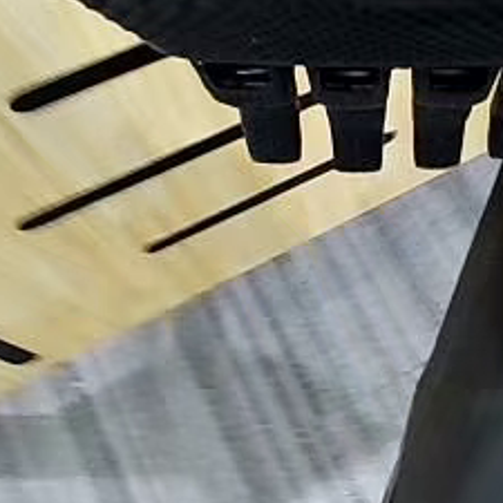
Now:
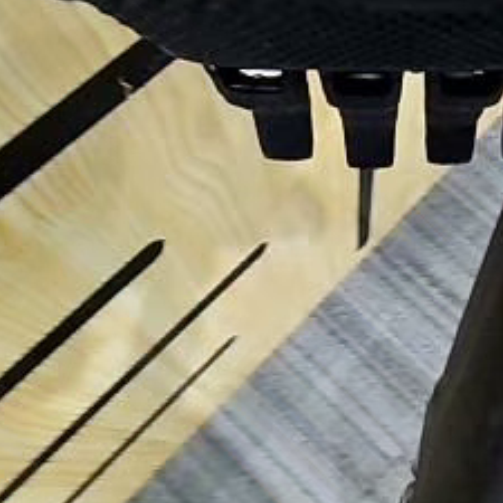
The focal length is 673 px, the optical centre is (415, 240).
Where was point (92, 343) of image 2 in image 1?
hidden
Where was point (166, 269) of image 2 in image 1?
hidden
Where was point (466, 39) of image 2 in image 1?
on the gripper
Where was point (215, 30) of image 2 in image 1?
on the gripper
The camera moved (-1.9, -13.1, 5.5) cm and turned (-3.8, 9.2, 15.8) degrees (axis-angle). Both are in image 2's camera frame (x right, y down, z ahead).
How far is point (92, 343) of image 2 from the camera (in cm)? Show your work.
Same point in image 1: hidden, so can't triangulate
Estimated depth ~ 28.0 cm
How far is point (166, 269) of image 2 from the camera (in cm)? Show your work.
Same point in image 1: hidden, so can't triangulate
Estimated depth ~ 28.5 cm
